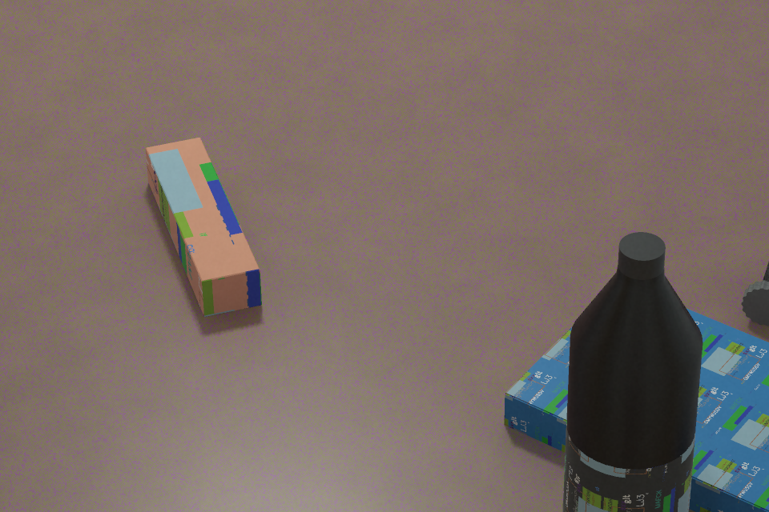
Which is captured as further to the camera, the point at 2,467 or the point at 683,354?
the point at 2,467

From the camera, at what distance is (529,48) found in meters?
2.418

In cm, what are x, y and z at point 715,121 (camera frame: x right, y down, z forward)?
(29.6, -12.1, 232.3)

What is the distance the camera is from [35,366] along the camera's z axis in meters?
2.070

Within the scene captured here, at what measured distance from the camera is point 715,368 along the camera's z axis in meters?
2.009

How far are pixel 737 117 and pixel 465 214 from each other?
11.17 inches

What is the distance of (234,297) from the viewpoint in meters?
2.112

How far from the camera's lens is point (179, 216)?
2.159 meters

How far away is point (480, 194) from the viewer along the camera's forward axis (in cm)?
224.2

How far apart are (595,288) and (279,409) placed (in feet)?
0.965

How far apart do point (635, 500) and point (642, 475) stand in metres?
0.023

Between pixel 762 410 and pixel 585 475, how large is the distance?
10.07 inches

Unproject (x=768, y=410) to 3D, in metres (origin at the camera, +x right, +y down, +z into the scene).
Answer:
(0.291, 0.117, 1.969)

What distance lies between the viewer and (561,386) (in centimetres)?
199.4

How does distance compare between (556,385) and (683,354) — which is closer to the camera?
(683,354)

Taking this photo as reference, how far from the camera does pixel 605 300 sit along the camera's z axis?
1.700 meters

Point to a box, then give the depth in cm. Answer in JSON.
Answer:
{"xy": [203, 227], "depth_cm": 214.7}

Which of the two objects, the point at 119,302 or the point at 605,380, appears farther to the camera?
the point at 119,302
